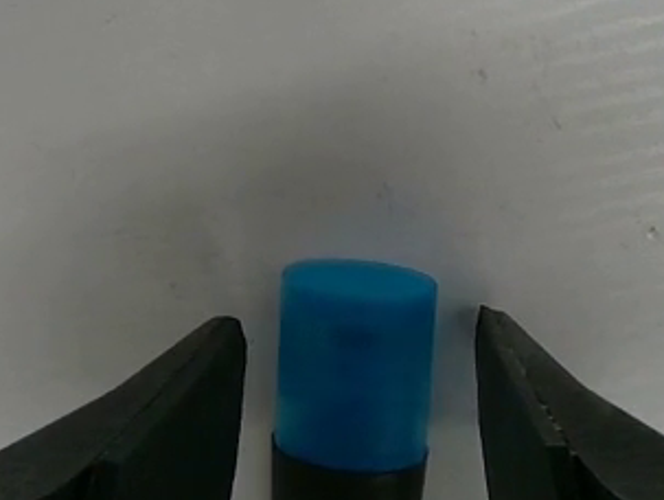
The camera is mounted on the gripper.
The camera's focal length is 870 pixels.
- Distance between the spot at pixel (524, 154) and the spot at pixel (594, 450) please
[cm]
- The distance of the spot at pixel (524, 154) from the spot at pixel (594, 450) is about 6.9 centimetres.
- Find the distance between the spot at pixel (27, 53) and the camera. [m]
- The distance from the camera to the spot at pixel (27, 53) is 0.151 metres.
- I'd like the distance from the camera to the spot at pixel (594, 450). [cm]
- The spot at pixel (594, 450) is at a depth of 8.5 centimetres.
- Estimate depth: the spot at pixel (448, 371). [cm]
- The estimated depth of the spot at pixel (448, 371) from the camera is 15.8 centimetres.
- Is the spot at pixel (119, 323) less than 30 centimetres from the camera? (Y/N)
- Y
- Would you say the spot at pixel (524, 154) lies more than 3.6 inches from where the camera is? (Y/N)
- Y
